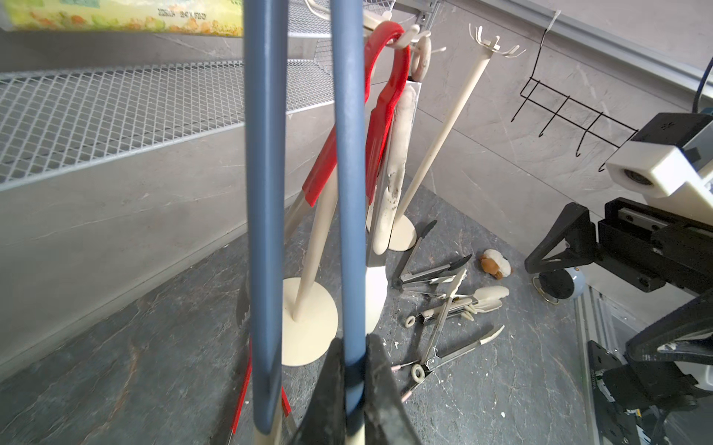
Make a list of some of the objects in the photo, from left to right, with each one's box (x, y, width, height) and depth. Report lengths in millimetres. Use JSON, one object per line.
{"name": "red tongs", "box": [228, 342, 69, 103], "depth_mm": 328}
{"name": "black tongs", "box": [392, 220, 80, 70], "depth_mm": 588}
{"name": "black wire hook rack", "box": [511, 19, 127, 138], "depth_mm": 611}

